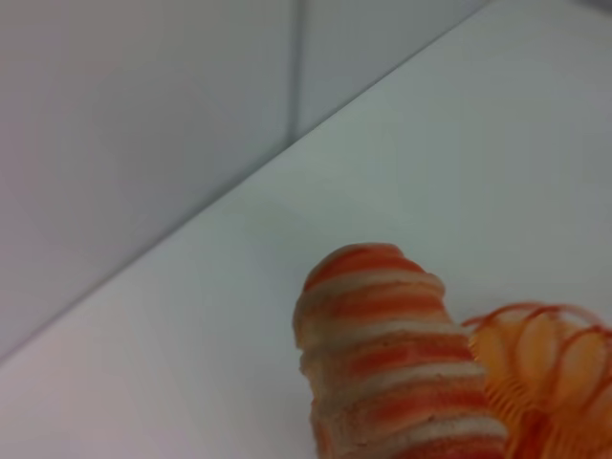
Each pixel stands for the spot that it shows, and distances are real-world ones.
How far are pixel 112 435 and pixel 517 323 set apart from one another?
24.6cm

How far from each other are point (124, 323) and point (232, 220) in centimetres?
10.8

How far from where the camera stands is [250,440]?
333 mm

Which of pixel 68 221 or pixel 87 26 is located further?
pixel 68 221

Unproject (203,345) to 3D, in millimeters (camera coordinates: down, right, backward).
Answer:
(72, -61, -369)

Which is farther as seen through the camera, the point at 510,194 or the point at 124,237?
the point at 510,194

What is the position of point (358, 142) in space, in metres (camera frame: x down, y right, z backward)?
(-0.076, 0.049, -0.493)

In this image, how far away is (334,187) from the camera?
459mm

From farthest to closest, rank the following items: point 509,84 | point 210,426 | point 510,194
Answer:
point 509,84
point 510,194
point 210,426

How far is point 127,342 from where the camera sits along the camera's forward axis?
1.210ft

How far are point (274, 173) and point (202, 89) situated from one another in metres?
0.116

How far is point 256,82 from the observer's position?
0.404 m

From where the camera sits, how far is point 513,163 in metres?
0.483

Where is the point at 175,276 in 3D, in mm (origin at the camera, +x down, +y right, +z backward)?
(31, -85, -401)

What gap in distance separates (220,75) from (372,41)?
0.173 metres

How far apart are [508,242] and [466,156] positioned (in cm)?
9.2

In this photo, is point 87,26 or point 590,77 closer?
point 87,26

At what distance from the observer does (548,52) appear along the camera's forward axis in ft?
1.928

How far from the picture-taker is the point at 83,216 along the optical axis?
35.7cm

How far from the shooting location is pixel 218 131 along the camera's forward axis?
40.5 cm

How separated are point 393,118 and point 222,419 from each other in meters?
0.301

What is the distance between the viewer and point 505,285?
0.406 meters

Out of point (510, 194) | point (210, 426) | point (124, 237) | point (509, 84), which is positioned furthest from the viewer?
point (509, 84)
